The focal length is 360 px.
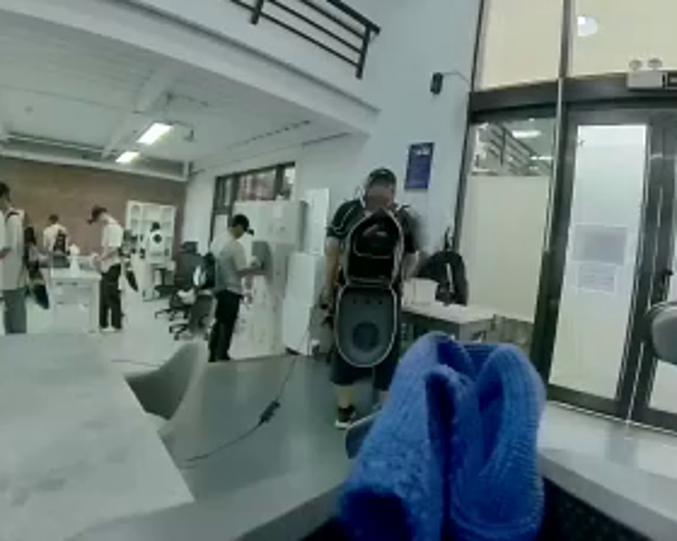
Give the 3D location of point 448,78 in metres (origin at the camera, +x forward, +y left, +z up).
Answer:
(3.175, -0.947, 1.868)

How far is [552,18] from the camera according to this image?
2.61 meters

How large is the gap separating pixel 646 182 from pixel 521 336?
166.3 cm

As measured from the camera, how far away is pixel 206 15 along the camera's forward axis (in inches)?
103.82

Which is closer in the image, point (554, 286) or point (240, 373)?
point (554, 286)

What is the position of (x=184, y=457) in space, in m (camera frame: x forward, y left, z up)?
(0.938, 0.429, -0.479)

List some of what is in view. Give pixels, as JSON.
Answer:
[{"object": "blue cloth", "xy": [450, 498]}]

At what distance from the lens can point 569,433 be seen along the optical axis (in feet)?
6.45

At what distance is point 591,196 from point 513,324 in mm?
1289

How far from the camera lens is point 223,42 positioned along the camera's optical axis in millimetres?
2831

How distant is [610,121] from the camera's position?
223.6 cm

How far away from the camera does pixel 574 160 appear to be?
8.116 feet

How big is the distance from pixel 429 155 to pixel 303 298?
6.170 ft

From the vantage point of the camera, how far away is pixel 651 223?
77.67 inches

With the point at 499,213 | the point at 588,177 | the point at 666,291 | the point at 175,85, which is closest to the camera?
the point at 666,291

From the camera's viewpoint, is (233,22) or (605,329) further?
(233,22)

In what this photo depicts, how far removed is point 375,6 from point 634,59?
3027 mm

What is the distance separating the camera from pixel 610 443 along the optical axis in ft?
5.80
